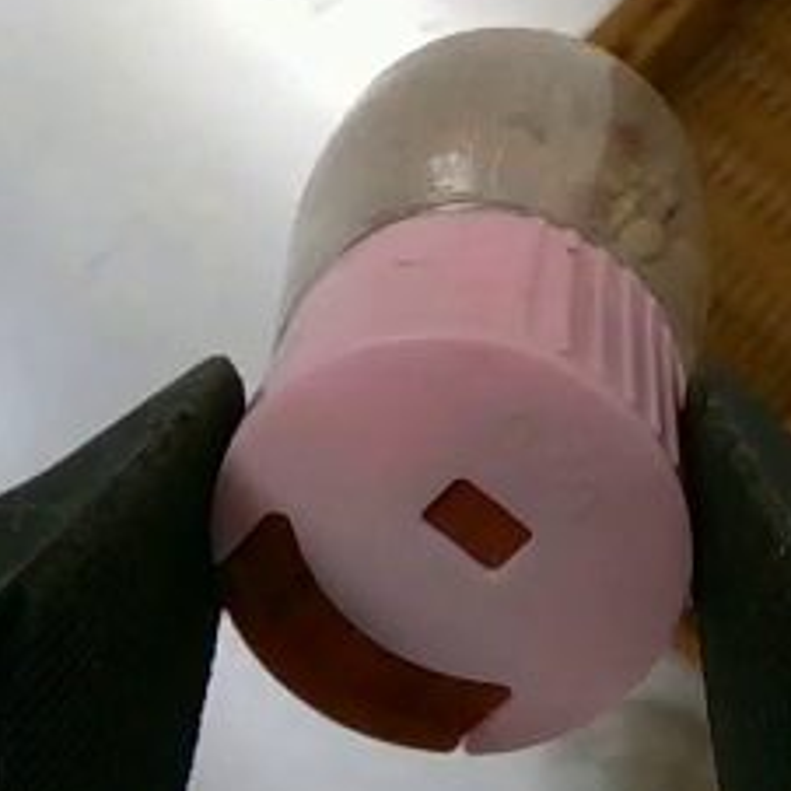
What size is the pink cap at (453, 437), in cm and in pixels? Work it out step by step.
Actual size ≈ 5.4 cm
Opposite edges: (453, 211), (453, 747)
Apparent size = 747 − 211 = 536 px
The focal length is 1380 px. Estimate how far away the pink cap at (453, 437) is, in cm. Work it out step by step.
Depth = focal length × actual size / apparent size = 1380 × 5.4 / 536 = 13.9 cm
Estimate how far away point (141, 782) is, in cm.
10.5
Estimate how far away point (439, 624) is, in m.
0.132
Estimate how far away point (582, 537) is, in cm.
12.8
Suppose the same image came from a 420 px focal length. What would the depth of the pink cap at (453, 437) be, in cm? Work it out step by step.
Depth = focal length × actual size / apparent size = 420 × 5.4 / 536 = 4.2 cm
